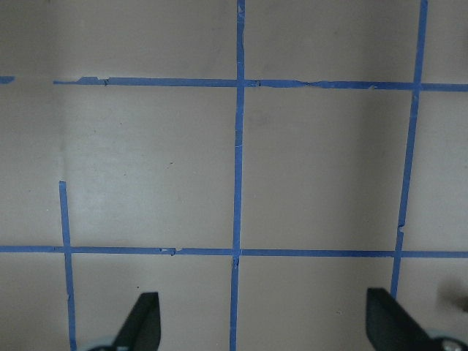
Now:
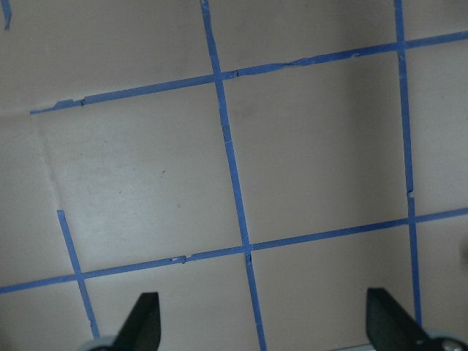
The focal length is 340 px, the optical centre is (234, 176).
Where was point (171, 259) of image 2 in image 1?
[161, 250]
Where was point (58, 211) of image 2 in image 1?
[61, 182]
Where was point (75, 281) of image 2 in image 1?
[62, 254]
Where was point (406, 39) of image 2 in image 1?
[422, 81]
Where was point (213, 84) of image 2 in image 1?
[234, 89]
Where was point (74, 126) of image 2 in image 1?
[94, 103]
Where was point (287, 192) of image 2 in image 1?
[285, 205]
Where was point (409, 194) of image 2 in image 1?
[399, 228]
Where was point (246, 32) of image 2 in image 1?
[275, 46]
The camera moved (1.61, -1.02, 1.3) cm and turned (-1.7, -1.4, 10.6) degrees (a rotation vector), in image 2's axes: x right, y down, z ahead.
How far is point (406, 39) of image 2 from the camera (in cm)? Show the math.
In image 1: (422, 81)
Lens distortion: small
Corrected for the turn = (422, 81) rotated by (1.7, 1.4, -10.6) degrees = (413, 34)
Shift in x = 413 - 406 = 7 px, too small to triangulate
Depth by eye: about 42.8 cm
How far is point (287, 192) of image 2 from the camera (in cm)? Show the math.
In image 1: (285, 205)
Lens distortion: small
Corrected for the turn = (285, 205) rotated by (1.7, 1.4, -10.6) degrees = (297, 184)
Shift in x = 297 - 287 = 10 px
Pixels from centre = 297 - 234 = 63 px
Depth = (focal length * move right - pixels from centre * move ahead) / shift = (340 * 1.61 - 63 * 1.3) / 10 = (547.4 - 81.9) / 10 = 465.5 / 10 = 46.5 cm
